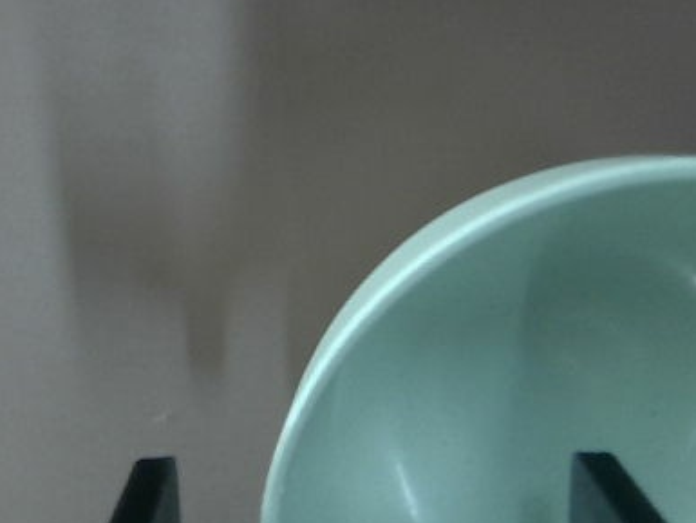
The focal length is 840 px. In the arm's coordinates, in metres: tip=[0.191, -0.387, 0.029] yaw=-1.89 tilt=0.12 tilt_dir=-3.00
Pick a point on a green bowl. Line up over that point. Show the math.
Green bowl: at (673, 313)
Where the gripper would land: (364, 454)
Offset right in the picture ≈ 0.069 m
Offset up in the picture ≈ 0.024 m
Picture right, in the arm's axes = (cos(yaw), sin(yaw)) = (cos(-1.89), sin(-1.89)) = (-0.314, -0.949)
Picture up, in the arm's axes = (-sin(yaw), cos(yaw)) = (0.949, -0.314)
Move = offset right * picture right + offset up * picture up = 0.069 * (-0.314, -0.949) + 0.024 * (0.949, -0.314) = (0.001, -0.073) m
Target = tip + move = (0.191, -0.387) + (0.001, -0.073) = (0.192, -0.460) m
Length of the move = sqrt(0.001^2 + (-0.073)^2) = 0.073 m
Lined up to begin with (within 0.02 m)? 0.073 >= 0.02, so no
